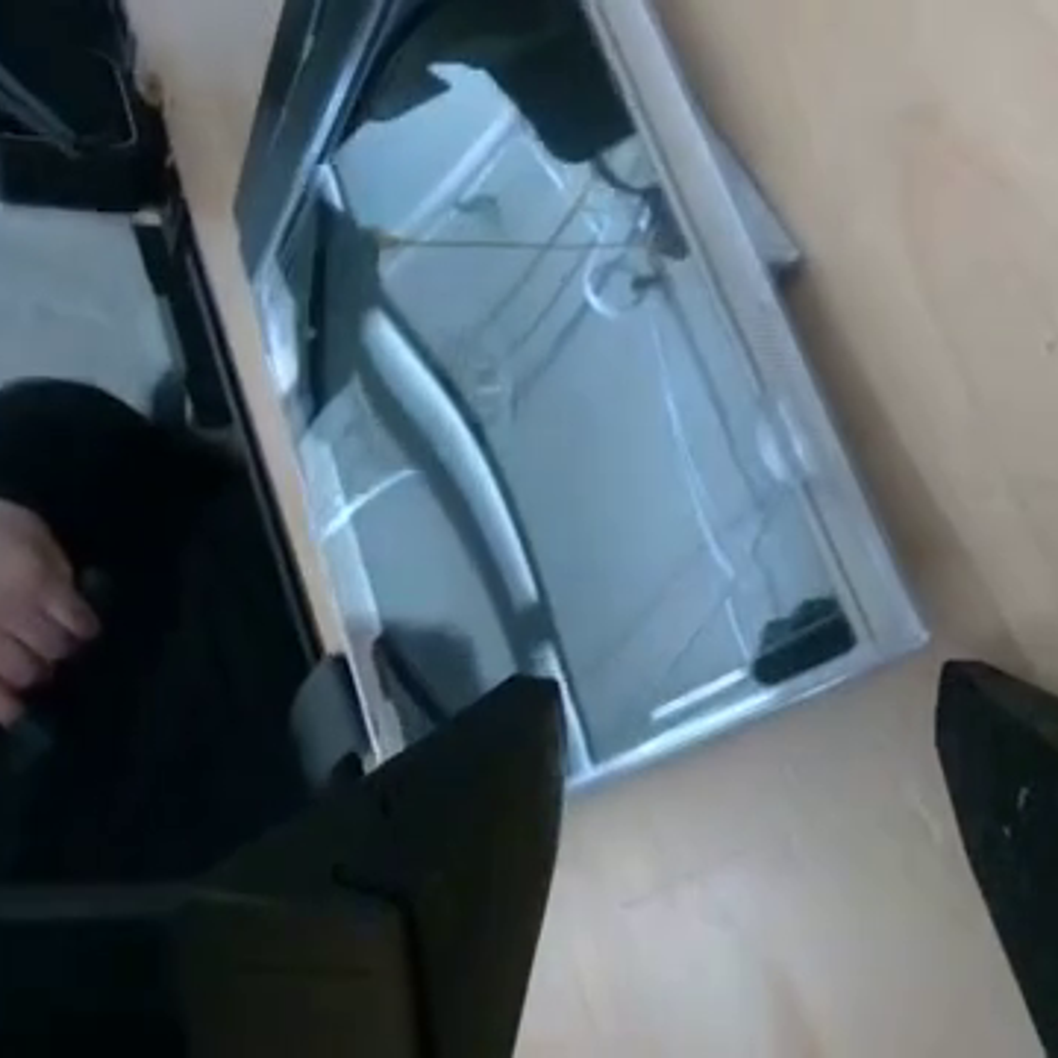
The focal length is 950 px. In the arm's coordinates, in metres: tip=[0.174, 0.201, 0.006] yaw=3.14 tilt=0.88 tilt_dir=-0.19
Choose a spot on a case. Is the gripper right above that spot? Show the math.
Case: pixel (853, 636)
Where the gripper would land: (832, 673)
Error right in the picture ≈ 0.003 m
Error up in the picture ≈ 0.006 m
Picture right, in the arm's axes = (cos(yaw), sin(yaw)) = (cos(3.14), sin(3.14)) = (-1.000, 0.002)
Picture up, in the arm's axes = (-sin(yaw), cos(yaw)) = (-0.002, -1.000)
Move = error right × picture right + error up × picture up = 0.003 × (-1.000, 0.002) + 0.006 × (-0.002, -1.000) = (-0.003, -0.006) m
Goal = tip + move = (0.174, 0.201) + (-0.003, -0.006) = (0.171, 0.195) m
Distance to move = √((-0.003)² + (-0.006)²) = 0.007 m
Lined up (within 0.02 m)? 0.007 < 0.02, so yes
